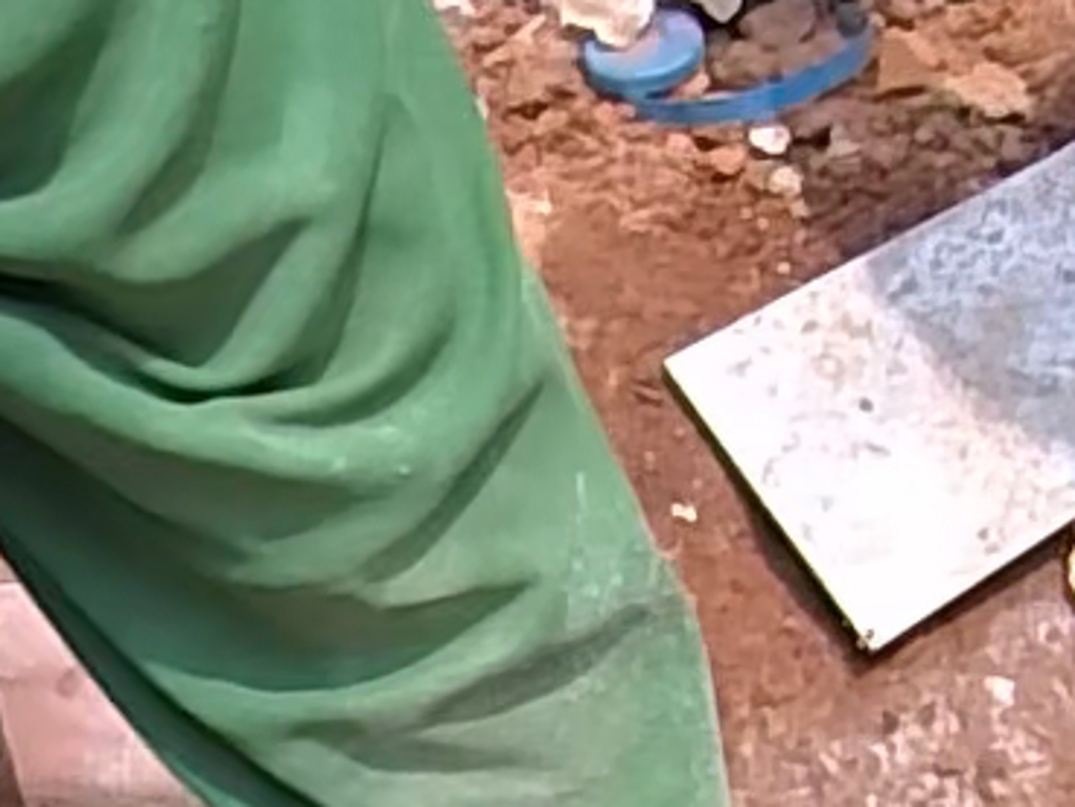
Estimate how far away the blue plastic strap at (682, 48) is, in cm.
75.7
